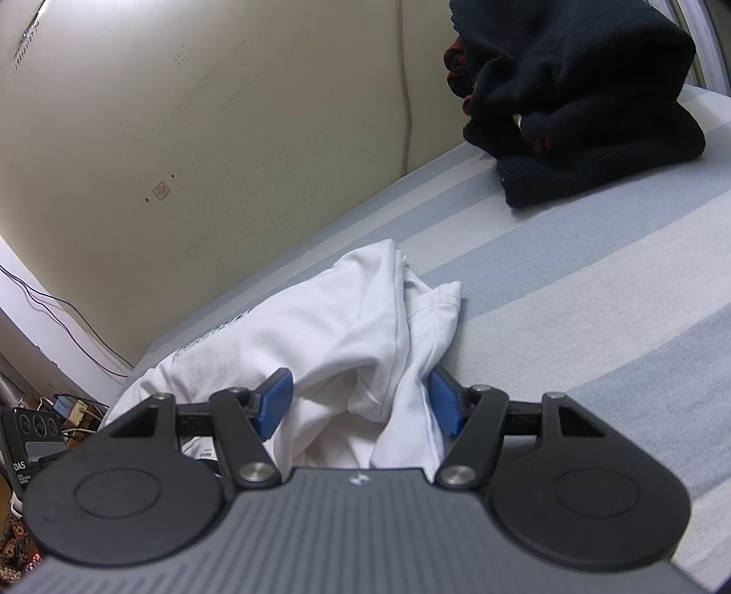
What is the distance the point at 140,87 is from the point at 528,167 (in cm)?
49.0

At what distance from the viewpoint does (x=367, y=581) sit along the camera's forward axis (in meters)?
0.034

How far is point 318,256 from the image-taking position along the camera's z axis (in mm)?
381

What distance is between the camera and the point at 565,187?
178 mm

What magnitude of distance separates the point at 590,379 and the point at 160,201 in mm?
558

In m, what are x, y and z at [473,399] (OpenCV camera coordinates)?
(0.030, 0.029, 0.095)

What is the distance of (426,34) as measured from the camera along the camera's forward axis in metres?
0.270

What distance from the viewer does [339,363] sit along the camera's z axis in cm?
11.8

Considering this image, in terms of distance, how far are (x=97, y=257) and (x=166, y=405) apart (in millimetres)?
659

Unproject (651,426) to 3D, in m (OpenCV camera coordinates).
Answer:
(0.087, 0.039, 0.073)

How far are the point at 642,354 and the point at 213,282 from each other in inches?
22.39

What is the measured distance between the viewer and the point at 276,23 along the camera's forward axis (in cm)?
27.4

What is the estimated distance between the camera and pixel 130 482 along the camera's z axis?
0.144 feet

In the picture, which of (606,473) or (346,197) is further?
(346,197)

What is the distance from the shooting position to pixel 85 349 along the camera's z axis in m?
0.576

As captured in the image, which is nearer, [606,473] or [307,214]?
[606,473]

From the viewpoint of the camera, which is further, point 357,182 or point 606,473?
point 357,182

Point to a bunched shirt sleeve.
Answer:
(425, 320)
